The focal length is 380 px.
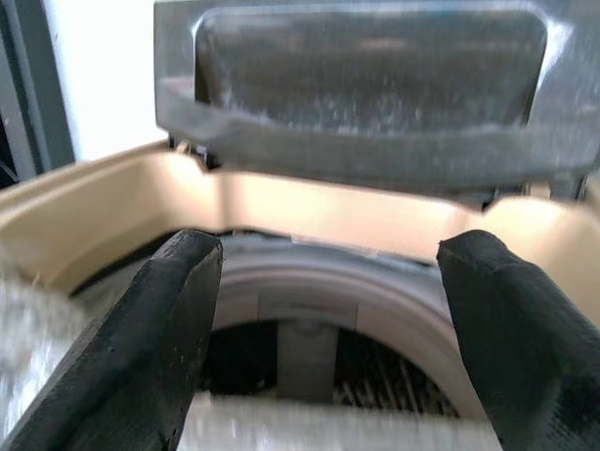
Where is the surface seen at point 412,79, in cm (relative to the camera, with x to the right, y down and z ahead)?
(10.4, -13.5, 34.9)

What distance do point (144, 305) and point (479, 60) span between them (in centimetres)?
35.2

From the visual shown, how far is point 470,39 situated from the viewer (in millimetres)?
321

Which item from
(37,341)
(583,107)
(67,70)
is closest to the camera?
(37,341)

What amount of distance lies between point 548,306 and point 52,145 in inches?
32.92

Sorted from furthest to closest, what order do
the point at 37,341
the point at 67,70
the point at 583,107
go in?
the point at 67,70 > the point at 583,107 > the point at 37,341

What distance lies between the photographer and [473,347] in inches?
3.30

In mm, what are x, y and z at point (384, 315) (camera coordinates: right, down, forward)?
(97, 104, 438)

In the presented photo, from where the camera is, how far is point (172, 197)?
43.8cm

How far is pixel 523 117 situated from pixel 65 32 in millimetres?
717

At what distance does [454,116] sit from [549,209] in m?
0.11

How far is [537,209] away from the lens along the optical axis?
12.53 inches

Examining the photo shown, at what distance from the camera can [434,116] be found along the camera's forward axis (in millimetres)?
353

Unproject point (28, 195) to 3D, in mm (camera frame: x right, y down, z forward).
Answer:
(-225, -25, 313)

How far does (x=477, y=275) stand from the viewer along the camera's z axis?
0.260 ft

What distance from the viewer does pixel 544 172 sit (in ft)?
1.05

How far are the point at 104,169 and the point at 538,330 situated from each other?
408 millimetres

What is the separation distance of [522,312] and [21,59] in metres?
0.84

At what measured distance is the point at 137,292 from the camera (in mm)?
66

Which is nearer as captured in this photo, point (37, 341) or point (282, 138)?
point (37, 341)

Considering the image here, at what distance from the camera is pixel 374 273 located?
0.43 metres

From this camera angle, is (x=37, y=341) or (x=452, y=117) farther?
(x=452, y=117)
